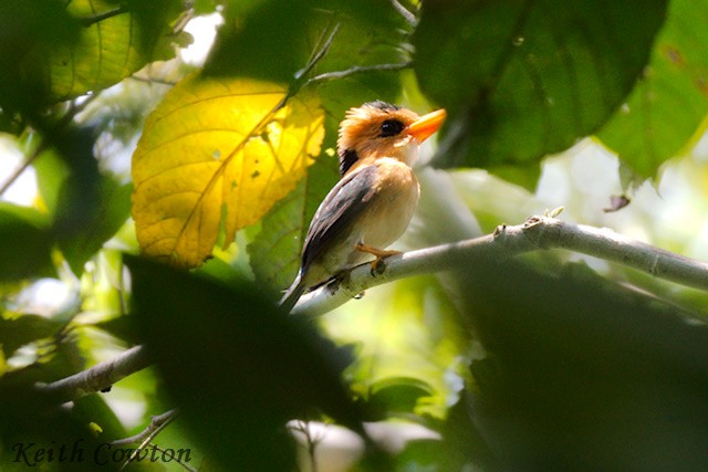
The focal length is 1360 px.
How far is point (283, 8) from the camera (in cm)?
91.3
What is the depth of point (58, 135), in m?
0.947
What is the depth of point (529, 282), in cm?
87.4
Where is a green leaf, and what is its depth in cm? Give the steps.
Pixel: (82, 198)
Edges: (72, 130), (82, 272)
Size in the image = √((82 − 72)² + (272 − 130)²) = 142 px
True size ≈ 10.1 cm
Distance = focal length × true size ÷ size in the image = 1360 × 10.1 ÷ 142 = 96.7 cm
